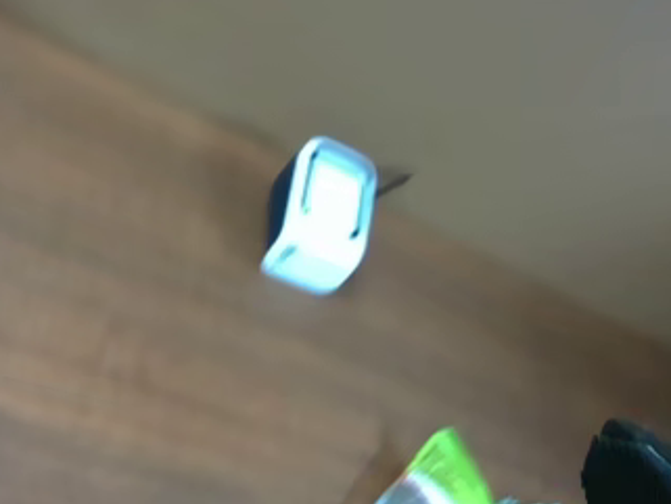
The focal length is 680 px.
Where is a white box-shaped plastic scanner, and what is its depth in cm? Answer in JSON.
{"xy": [320, 208], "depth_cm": 64.8}
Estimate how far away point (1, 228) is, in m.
0.54
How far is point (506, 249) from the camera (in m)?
0.88
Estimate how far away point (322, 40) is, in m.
0.67
